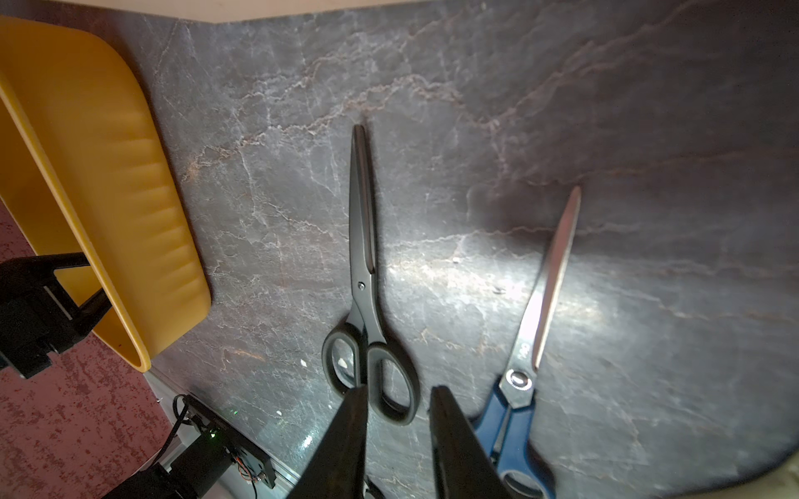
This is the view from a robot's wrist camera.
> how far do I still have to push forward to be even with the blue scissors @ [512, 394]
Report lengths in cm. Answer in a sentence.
Looking down the gripper's axis, the fingertips are behind the blue scissors @ [512, 394] by 2.8 centimetres.
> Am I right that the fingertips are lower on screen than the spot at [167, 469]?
No.
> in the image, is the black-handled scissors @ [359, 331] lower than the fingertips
No.
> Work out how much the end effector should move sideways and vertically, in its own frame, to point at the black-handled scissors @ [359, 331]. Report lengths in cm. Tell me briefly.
Shift 2.2 centimetres left and 3.3 centimetres down.
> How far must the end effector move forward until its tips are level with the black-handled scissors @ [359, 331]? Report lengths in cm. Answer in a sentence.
The forward distance from the fingertips along the gripper's axis to the black-handled scissors @ [359, 331] is 6.9 centimetres.
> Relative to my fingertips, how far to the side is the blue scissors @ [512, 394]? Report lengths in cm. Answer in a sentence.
The off-center distance of the blue scissors @ [512, 394] from the gripper centerline is 5.5 centimetres right.
